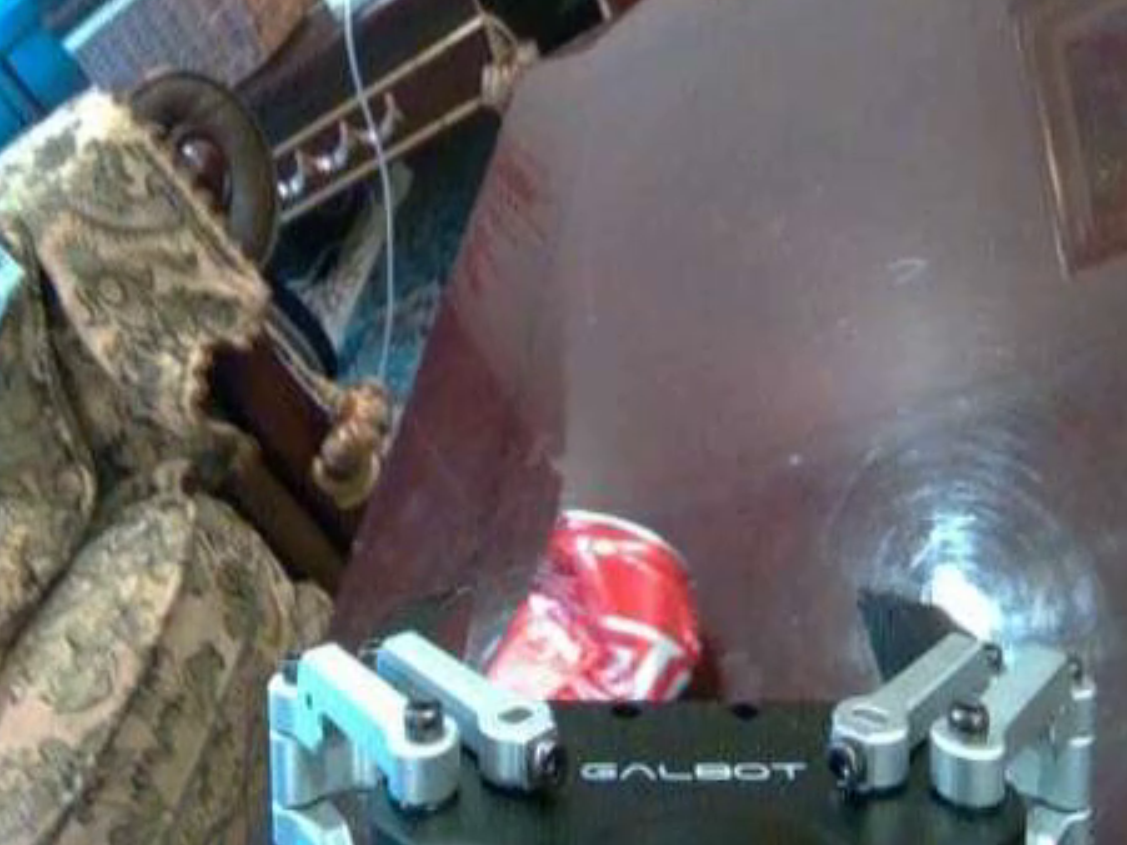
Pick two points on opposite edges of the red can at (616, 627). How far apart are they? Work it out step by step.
Real size ~ 5.9 cm
Edges: (531, 584), (696, 667)
Size in pixels = sqrt((696 - 531)**2 + (667 - 584)**2) = 185 px
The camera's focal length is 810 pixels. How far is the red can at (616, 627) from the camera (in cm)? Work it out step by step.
Depth = focal length * real size / size in pixels = 810 * 5.9 / 185 = 25.8 cm
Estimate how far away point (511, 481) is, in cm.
41.3
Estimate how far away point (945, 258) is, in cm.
34.4
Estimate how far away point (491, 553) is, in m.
0.388
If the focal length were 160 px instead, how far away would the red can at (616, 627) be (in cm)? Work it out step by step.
Depth = focal length * real size / size in pixels = 160 * 5.9 / 185 = 5.1 cm
